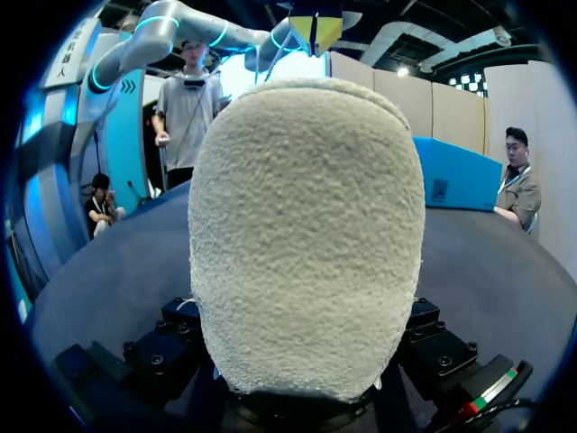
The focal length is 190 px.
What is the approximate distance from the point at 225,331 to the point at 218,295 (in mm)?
12

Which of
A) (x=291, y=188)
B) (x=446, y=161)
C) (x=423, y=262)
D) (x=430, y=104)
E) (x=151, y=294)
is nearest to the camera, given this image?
(x=291, y=188)

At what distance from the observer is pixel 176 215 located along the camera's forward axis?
286mm

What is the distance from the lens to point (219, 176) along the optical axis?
0.158ft

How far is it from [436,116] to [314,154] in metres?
2.689

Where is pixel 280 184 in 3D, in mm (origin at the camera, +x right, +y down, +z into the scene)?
(-5, -9, 44)

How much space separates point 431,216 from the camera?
0.949 feet

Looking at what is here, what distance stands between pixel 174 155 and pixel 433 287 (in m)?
1.180

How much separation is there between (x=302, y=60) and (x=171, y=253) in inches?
77.76

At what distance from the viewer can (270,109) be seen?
43 mm

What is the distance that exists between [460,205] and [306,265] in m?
0.467

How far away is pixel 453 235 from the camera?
0.728 ft

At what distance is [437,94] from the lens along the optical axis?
1524 mm

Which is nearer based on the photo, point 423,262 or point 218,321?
point 218,321

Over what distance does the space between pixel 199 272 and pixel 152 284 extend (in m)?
0.142

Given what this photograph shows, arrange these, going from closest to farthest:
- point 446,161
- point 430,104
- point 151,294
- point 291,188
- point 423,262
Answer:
point 291,188
point 151,294
point 423,262
point 446,161
point 430,104

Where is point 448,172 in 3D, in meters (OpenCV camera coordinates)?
(0.306, -0.102, 0.298)

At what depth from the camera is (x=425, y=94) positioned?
5.241 ft

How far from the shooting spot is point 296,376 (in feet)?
0.131

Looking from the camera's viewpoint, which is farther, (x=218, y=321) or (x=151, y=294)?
(x=151, y=294)

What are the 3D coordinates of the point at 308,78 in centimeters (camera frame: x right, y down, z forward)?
(0.2, -4.4, 4.6)

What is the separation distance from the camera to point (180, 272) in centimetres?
15.6

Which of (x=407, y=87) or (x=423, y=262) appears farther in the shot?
(x=407, y=87)
